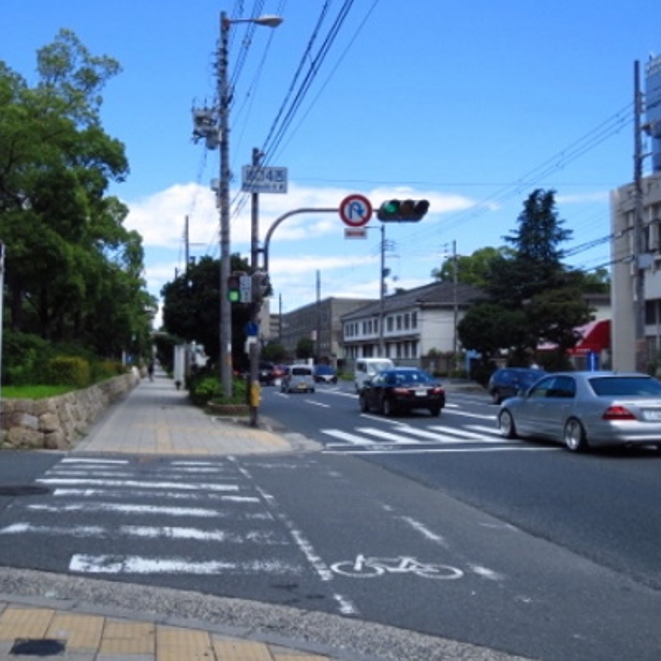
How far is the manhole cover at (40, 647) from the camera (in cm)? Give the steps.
Edges: (11, 647), (65, 647)
Real span: about 31.2 cm
Span in pixels = 65 - 11 = 54 px
Focal length: about 860 px
Depth = focal length * real span / span in pixels = 860 * 31.2 / 54 = 496.9 cm
